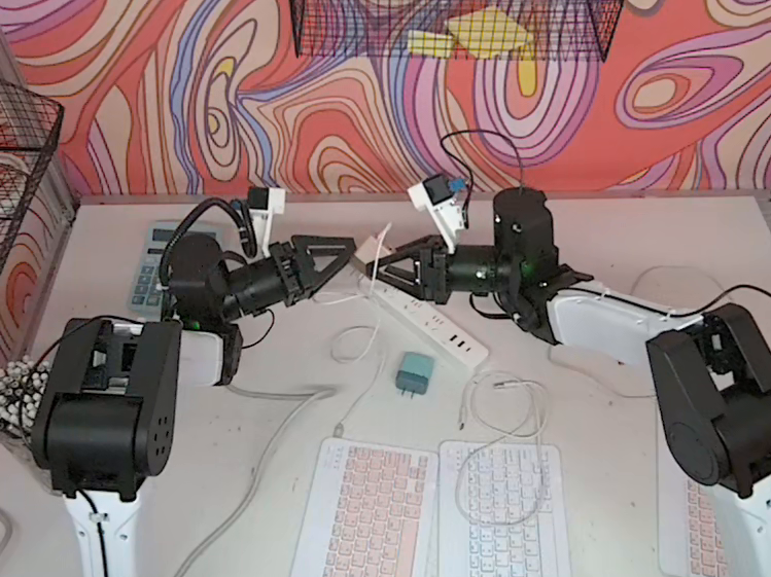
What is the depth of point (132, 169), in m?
1.225
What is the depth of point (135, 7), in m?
1.013
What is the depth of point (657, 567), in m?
0.863
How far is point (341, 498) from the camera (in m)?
0.907
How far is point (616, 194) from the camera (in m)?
1.263
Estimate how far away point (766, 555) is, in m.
0.622
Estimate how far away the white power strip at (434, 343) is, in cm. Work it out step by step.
Edges: (382, 343), (485, 343)
Physical size ~ 14.5 cm
Size in pixels = 485 - 382 = 103 px
Focal length ~ 750 px
Distance from the camera = focal length * physical size / size in pixels = 750 * 14.5 / 103 = 105.6 cm
